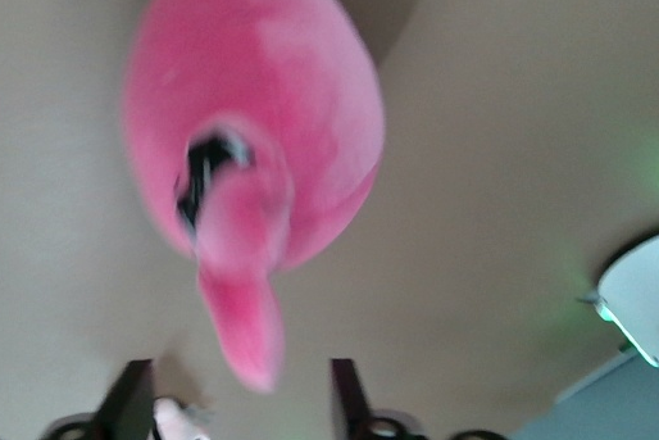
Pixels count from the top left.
**How far above or below the gripper's pointing line is the toy at pixel (257, 108) in the wrist camera image?**
0.092 m up

**0.1 m forward along the gripper axis — would that still leave it short of the toy at pixel (257, 108)?**
No

**For the toy at pixel (257, 108), what's the left/right correction for the gripper?**
0.004 m to the right

